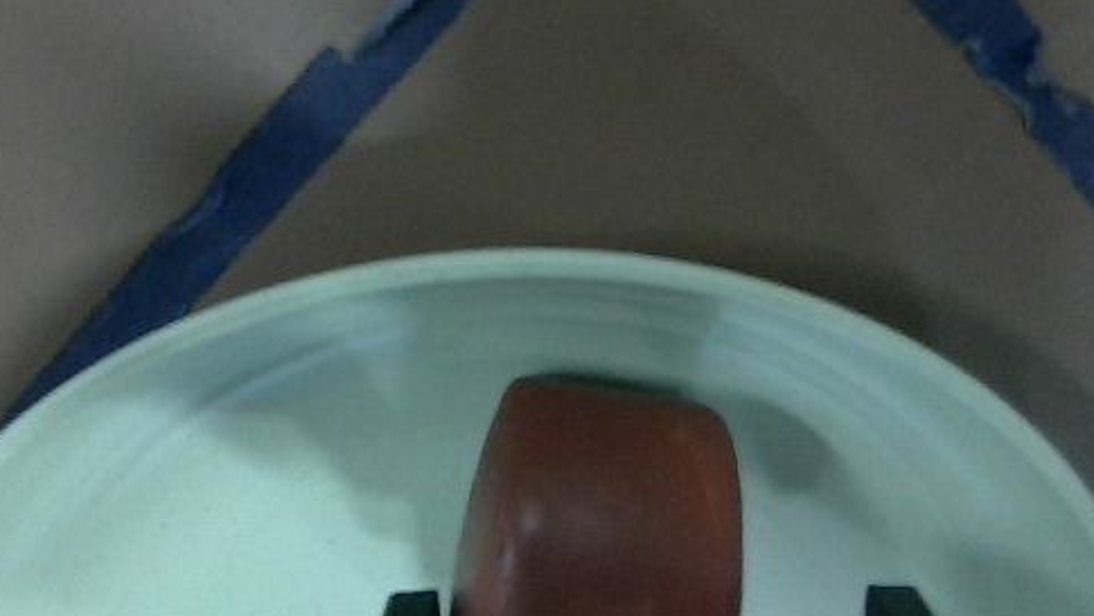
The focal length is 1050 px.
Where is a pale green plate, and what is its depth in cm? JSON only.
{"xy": [179, 560], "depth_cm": 16.5}
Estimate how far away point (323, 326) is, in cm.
14.0
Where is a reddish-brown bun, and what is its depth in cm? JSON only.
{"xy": [598, 605], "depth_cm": 12.9}
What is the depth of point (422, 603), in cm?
14.2
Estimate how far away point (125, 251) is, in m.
0.150
